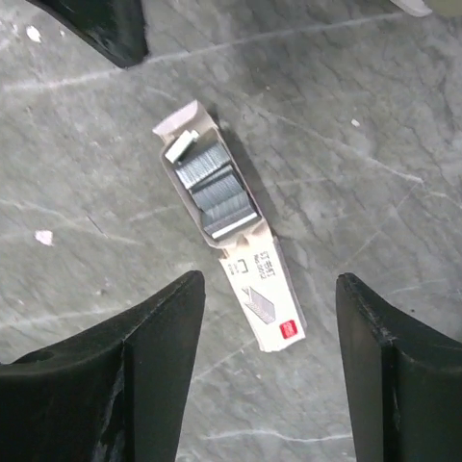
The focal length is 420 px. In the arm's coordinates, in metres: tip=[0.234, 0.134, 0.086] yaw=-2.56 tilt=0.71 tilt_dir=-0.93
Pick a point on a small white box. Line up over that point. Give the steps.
Small white box: at (251, 259)
Spot straight below the gripper: (282, 240)
Offset right in the image ≈ -0.015 m
Offset up in the image ≈ -0.008 m
Image right, in the arm's axes = (cos(yaw), sin(yaw)) = (cos(-2.56), sin(-2.56)) = (-0.836, -0.549)
Image up, in the arm's axes = (-sin(yaw), cos(yaw)) = (0.549, -0.836)
Move = offset right · image right + offset up · image up = -0.015 · (-0.836, -0.549) + (-0.008) · (0.549, -0.836) = (0.008, 0.015) m
Target = tip + move = (0.234, 0.134) + (0.008, 0.015) = (0.242, 0.149) m
Distance to move = √(0.008² + 0.015²) = 0.017 m
Lined up before moving (within 0.02 m)? 0.017 < 0.02, so yes
